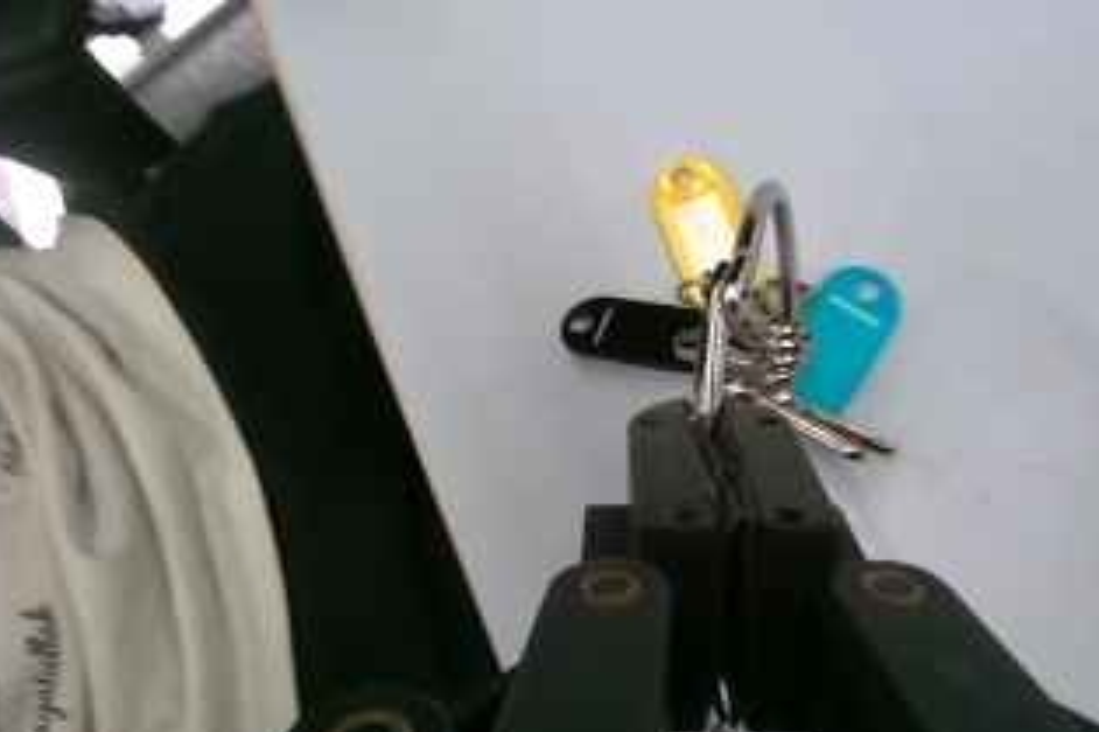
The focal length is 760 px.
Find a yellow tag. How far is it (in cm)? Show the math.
Position in the image: (694, 204)
Endpoints: (664, 228), (732, 201)
Size in pixels = sqrt((732 - 664)^2 + (228 - 201)^2) = 73 px
Physical size ≈ 2.1 cm
Distance = focal length * physical size / size in pixels = 760 * 2.1 / 73 = 21.9 cm
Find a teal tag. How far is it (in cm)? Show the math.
Position in the image: (855, 302)
Endpoints: (802, 392), (877, 274)
Size in pixels = sqrt((877 - 802)^2 + (392 - 274)^2) = 140 px
Physical size ≈ 3.6 cm
Distance = focal length * physical size / size in pixels = 760 * 3.6 / 140 = 19.5 cm
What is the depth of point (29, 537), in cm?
30.7
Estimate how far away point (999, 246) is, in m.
0.193
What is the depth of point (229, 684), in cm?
32.4
